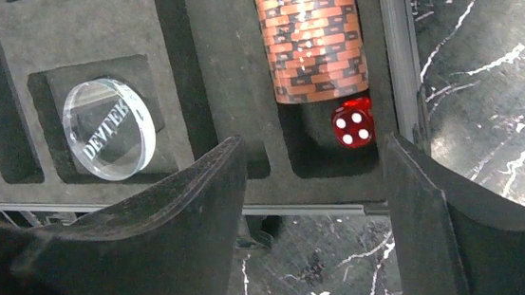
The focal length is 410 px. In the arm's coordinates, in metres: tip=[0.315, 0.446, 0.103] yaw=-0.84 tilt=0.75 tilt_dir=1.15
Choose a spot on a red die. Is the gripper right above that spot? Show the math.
Red die: pixel (351, 119)
Where the gripper would land: (341, 117)
Offset right in the image ≈ 0.005 m
Offset up in the image ≈ 0.000 m
Image right, in the arm's axes = (cos(yaw), sin(yaw)) = (cos(-0.84), sin(-0.84)) = (0.667, -0.745)
Image up, in the arm's axes = (-sin(yaw), cos(yaw)) = (0.745, 0.667)
Move = offset right × image right + offset up × image up = 0.005 × (0.667, -0.745) + 0.000 × (0.745, 0.667) = (0.003, -0.004) m
Goal = tip + move = (0.315, 0.446) + (0.003, -0.004) = (0.318, 0.442) m
Distance to move = √(0.003² + (-0.004)²) = 0.005 m
Lined up (within 0.02 m)? 0.005 < 0.02, so yes
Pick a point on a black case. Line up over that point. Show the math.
Black case: pixel (30, 30)
Where the gripper would land: (341, 117)
Offset right in the image ≈ -0.174 m
Offset up in the image ≈ 0.035 m
Image right, in the arm's axes = (cos(yaw), sin(yaw)) = (cos(-0.84), sin(-0.84)) = (0.667, -0.745)
Image up, in the arm's axes = (-sin(yaw), cos(yaw)) = (0.745, 0.667)
Move = offset right × image right + offset up × image up = -0.174 × (0.667, -0.745) + 0.035 × (0.745, 0.667) = (-0.090, 0.153) m
Goal = tip + move = (0.315, 0.446) + (-0.090, 0.153) = (0.225, 0.599) m
Distance to move = √((-0.090)² + 0.153²) = 0.178 m
Lined up already (within 0.02 m)? 0.178 ≥ 0.02, so no
